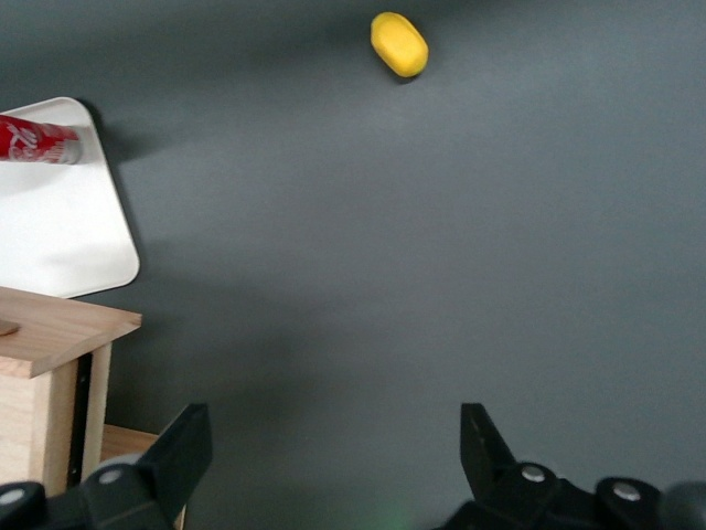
Q: Need depth of the point at (65, 77) from the camera. Round it.
A: 0.57 m.
Q: camera to the point at (145, 173) distance pls
Round it.
A: 0.59 m.
Q: Between the point at (621, 286) and the point at (397, 209), what's the distance? Round it.
A: 0.34 m.
Q: From where this photo was taken, how far away is the point at (397, 209)? Round it.
A: 0.59 m.
Q: distance camera the point at (268, 110)
Round it.
A: 0.57 m.
Q: Could you work out the distance between the point at (340, 212) and the point at (307, 257)? Round it.
A: 0.08 m.
Q: Distance of the point at (340, 212) from the lens? Round it.
A: 0.60 m.
